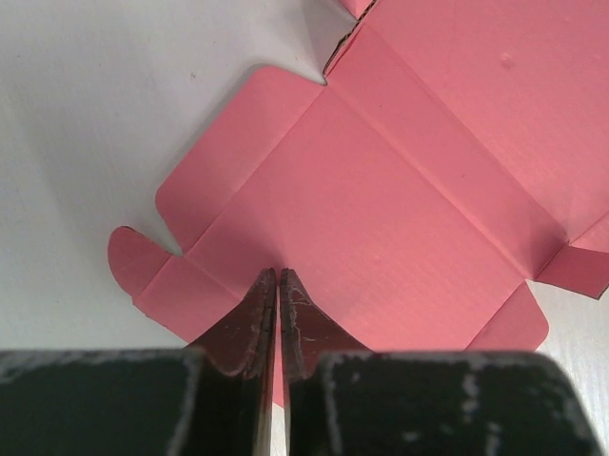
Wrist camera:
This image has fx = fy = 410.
The scene depth at the point at (x=458, y=286) is 171 millimeters.
The photo places the point at (x=259, y=116) at a depth of 143 millimeters.
The camera is separated from the point at (x=422, y=370) by 33 millimeters.
Along the camera's viewing axis, the point at (x=350, y=251) is 159 millimeters out.
